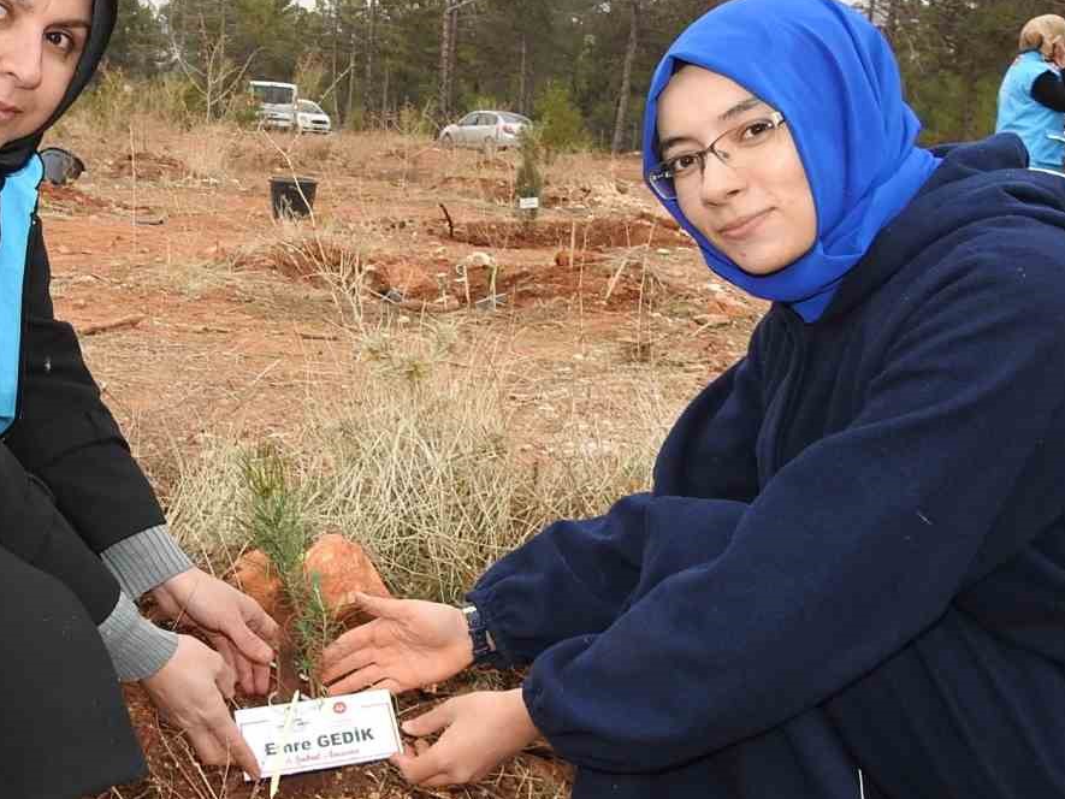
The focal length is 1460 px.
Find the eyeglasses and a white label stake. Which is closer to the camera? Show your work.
Eyeglasses: at (735, 154), depth: about 123.1 cm
White label stake: at (321, 732), depth: about 140.0 cm
Compare the depths: 123.1 < 140.0
Answer: eyeglasses
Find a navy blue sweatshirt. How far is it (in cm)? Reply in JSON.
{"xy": [918, 540], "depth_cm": 106.3}
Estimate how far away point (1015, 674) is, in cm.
111.8
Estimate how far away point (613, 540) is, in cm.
140.0
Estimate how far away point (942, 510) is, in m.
1.056
